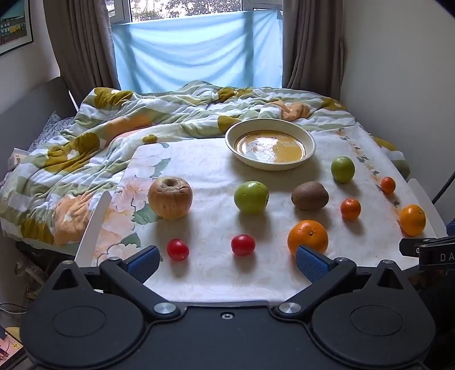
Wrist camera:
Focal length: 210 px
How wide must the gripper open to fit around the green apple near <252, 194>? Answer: 2.1 inches
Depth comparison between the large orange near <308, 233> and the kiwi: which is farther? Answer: the kiwi
